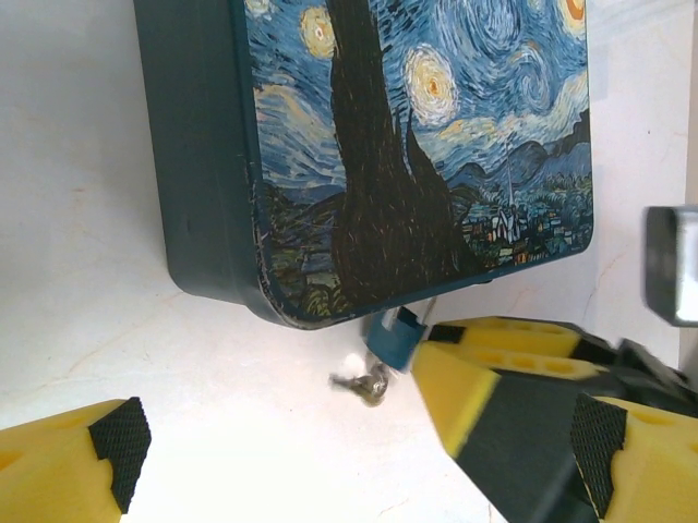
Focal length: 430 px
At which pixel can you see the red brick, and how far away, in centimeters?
not in view
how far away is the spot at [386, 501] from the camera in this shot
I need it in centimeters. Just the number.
22.0
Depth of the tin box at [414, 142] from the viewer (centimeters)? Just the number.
11.7
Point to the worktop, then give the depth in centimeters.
[87, 272], 13.4 centimeters
